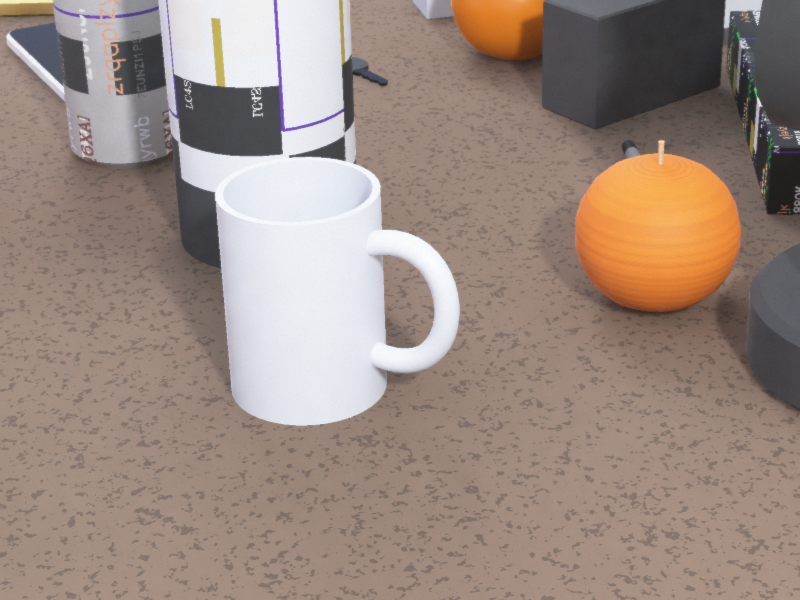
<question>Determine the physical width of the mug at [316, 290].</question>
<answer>approx. 9.3 centimeters</answer>
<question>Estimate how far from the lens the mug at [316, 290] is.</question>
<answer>approx. 67.1 centimeters</answer>
